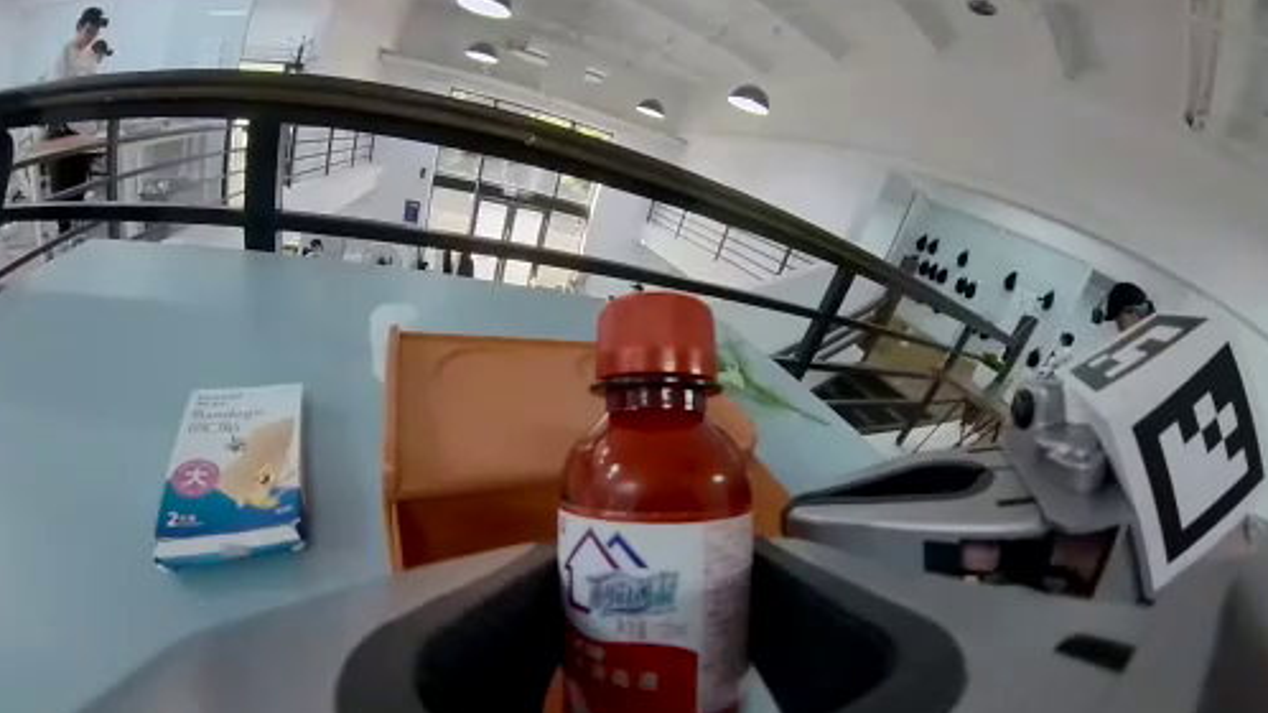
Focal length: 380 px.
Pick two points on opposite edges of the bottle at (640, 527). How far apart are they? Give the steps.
Actual size ≈ 4.2 cm
Edges: (556, 527), (752, 527)
Size in the image = 752 - 556 = 196 px
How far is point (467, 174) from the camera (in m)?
4.52
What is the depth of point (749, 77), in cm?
473.1
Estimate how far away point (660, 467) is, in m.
0.07
